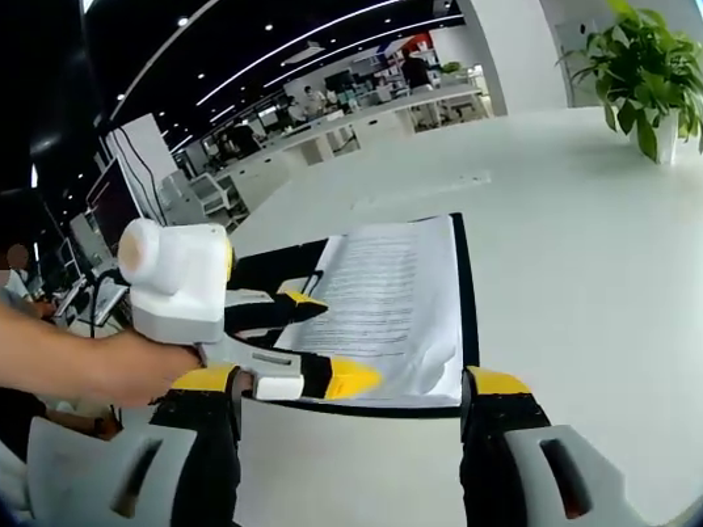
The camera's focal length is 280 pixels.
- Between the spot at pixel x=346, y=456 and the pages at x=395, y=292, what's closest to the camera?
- The spot at pixel x=346, y=456.
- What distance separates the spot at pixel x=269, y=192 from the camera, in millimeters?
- 2745 mm.
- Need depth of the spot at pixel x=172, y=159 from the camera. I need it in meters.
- 3.724 m.
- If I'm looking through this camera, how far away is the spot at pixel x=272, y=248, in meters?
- 0.587 m.
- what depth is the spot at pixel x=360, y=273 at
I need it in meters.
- 0.369 m.
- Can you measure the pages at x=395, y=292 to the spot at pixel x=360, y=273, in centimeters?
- 6.9 cm.
